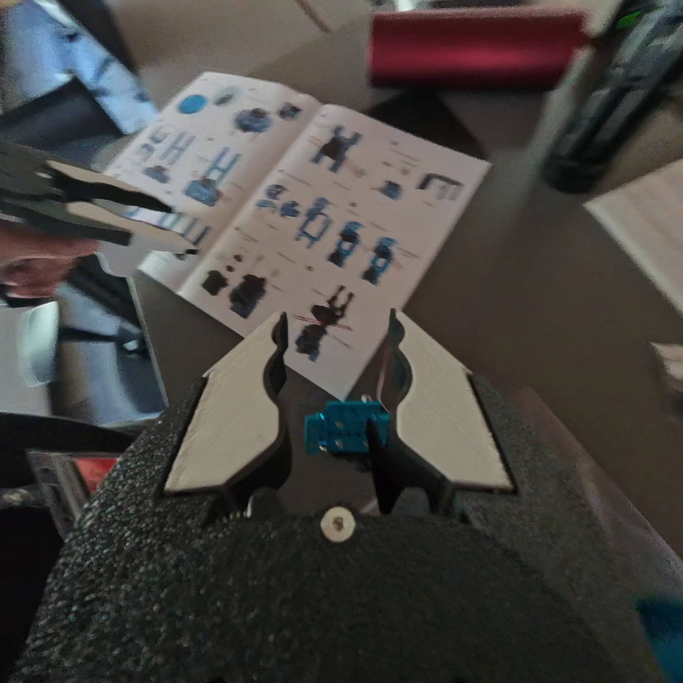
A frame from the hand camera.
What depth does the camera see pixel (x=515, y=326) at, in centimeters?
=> About 24.8 cm
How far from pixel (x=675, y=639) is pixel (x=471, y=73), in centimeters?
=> About 45.3 cm
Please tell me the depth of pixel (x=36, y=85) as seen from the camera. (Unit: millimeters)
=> About 2240 mm
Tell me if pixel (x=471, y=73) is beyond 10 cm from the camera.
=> Yes
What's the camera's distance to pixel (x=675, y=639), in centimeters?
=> About 13.2 cm
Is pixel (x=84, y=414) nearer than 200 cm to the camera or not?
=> Yes
